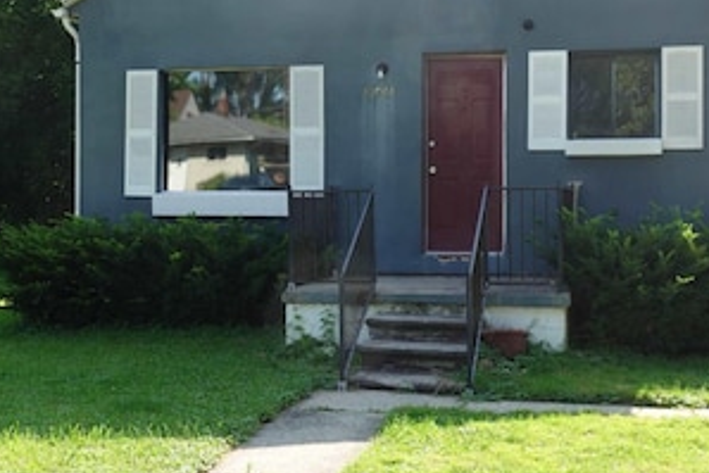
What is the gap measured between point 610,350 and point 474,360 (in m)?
1.63

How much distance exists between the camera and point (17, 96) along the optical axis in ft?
54.1

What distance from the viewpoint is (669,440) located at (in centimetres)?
573

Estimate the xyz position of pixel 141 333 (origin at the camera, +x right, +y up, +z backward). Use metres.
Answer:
(-2.01, -0.91, -9.50)

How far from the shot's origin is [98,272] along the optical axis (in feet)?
30.9

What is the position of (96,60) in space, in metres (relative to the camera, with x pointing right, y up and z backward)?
(-2.78, 1.90, -10.73)

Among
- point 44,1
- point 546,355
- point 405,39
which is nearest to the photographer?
point 546,355

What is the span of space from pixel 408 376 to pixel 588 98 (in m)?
3.64

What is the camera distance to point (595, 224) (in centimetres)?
863

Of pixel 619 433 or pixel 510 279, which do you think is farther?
pixel 510 279

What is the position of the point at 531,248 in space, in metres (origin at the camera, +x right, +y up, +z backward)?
(1.66, -0.11, -9.48)

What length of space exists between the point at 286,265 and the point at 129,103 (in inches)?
105

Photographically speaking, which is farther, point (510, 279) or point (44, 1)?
point (44, 1)

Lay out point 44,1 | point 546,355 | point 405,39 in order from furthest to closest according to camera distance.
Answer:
point 44,1 > point 405,39 > point 546,355

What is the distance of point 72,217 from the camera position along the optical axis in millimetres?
10131

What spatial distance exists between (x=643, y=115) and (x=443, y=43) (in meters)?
2.04

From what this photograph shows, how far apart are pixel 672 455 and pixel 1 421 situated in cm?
388

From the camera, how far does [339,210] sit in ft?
32.6

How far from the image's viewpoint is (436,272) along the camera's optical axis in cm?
984

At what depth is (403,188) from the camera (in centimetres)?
996

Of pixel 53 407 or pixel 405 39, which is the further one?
pixel 405 39

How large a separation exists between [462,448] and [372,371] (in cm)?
231

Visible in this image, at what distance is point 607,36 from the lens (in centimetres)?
953
